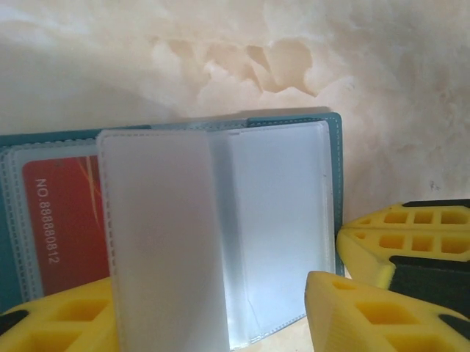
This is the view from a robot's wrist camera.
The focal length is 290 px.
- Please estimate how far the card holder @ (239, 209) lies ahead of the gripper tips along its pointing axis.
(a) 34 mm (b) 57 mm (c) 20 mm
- a
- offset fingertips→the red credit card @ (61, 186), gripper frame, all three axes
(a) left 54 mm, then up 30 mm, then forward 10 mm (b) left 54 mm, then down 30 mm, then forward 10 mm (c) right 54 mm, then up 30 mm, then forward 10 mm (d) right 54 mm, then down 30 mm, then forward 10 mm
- a
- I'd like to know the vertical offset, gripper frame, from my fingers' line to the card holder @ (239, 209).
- up 7 mm
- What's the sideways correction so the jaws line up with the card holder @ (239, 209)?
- right 3 mm
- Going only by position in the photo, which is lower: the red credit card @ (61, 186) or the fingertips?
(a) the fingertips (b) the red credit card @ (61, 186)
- a
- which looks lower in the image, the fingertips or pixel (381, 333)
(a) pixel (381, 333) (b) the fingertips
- a
